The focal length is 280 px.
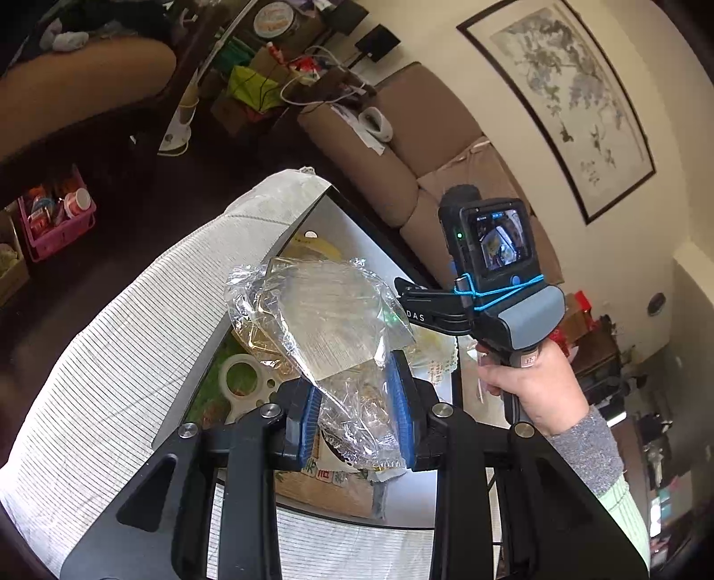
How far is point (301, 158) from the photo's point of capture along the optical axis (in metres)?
1.010

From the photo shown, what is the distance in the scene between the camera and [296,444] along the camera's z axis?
69 mm

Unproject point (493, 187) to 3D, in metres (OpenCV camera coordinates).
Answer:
(0.789, -0.569, 1.349)

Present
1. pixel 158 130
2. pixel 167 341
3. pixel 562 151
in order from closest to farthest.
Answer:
pixel 167 341, pixel 158 130, pixel 562 151

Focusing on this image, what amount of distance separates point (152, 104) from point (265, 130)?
0.671m

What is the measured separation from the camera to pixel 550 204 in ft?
5.040

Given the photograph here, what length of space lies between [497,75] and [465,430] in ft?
6.319

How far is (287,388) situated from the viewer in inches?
3.76

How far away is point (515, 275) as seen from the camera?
0.195 metres

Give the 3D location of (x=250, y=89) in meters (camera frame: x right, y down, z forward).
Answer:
(-0.447, -0.846, 0.891)

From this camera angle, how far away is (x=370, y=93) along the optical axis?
48.76 inches

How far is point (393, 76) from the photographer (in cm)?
124.9

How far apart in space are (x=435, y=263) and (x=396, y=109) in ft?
2.943

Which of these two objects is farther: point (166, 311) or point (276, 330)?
point (166, 311)

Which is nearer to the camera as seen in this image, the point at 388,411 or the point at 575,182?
the point at 388,411

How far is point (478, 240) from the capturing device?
0.190 m

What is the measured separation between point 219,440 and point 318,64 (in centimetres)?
152.1
